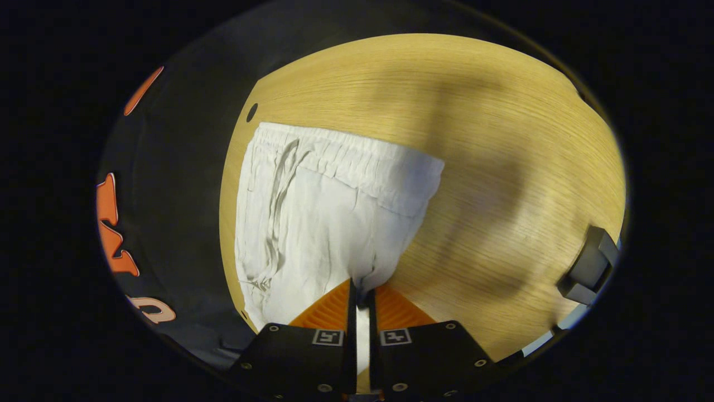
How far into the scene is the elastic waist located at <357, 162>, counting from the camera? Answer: 13.8 cm
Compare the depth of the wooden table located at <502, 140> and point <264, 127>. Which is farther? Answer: point <264, 127>
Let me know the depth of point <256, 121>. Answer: 29.0 cm
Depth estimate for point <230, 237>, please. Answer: 38.3 cm
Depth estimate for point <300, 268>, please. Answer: 18.2 cm
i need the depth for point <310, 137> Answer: 17.3 cm
